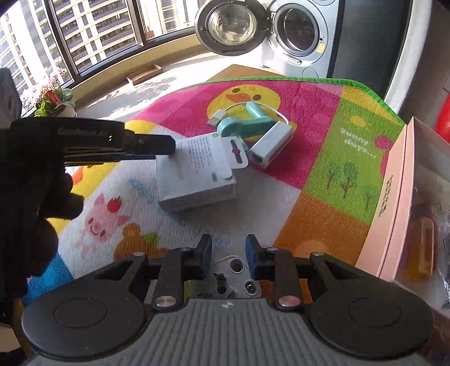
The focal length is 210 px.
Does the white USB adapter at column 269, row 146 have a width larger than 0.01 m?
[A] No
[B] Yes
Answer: [B] Yes
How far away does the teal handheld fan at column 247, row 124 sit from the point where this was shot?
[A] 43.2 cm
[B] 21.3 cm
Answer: [B] 21.3 cm
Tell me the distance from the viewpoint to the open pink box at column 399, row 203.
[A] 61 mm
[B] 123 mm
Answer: [B] 123 mm
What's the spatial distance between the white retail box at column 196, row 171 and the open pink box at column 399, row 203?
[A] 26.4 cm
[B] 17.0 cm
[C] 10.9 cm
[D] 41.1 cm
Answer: [B] 17.0 cm
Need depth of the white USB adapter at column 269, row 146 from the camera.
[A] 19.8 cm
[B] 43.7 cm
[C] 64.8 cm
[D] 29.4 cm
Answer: [A] 19.8 cm
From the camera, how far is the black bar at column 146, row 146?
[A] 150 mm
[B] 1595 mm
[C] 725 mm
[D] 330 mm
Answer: [A] 150 mm
